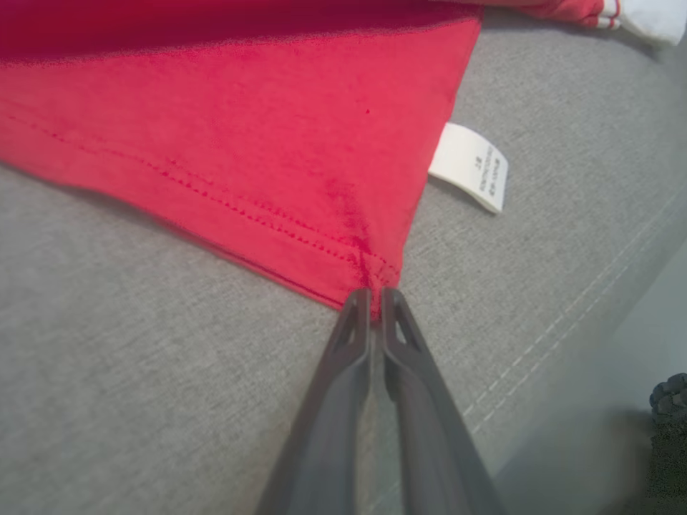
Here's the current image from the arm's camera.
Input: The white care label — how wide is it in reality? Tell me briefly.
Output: 2.9 cm or so.
